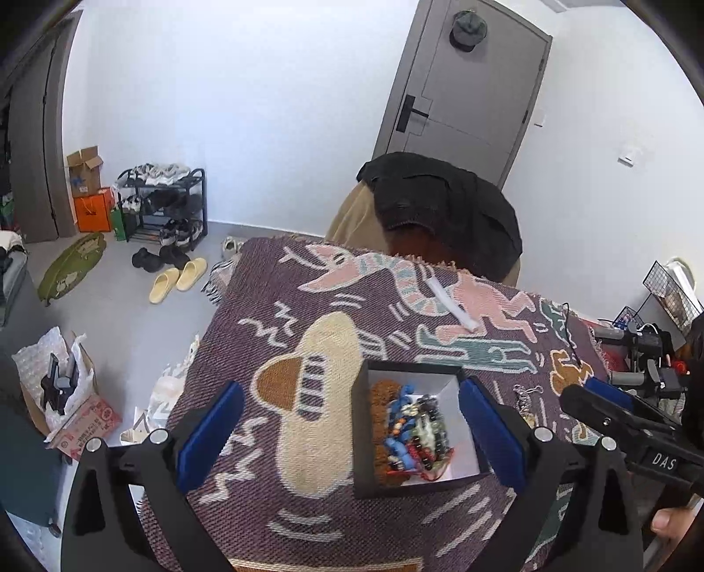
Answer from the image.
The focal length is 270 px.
> Can you tell how much farther the camera is from the spot at pixel (x=349, y=154) than from the spot at pixel (x=559, y=366), in inches?
41.4
> From this vantage point, how far off is the spot at pixel (x=434, y=455), in inches?
8.8
> What distance separates the spot at pixel (x=434, y=455) from the spot at pixel (x=268, y=480), in inches?
6.1
> Estimate the distance between the camera and the spot at pixel (x=442, y=501). Answer in inches.
7.7
> How far away does the spot at pixel (x=268, y=480) sit from the point where this was shot, in inches?
7.2
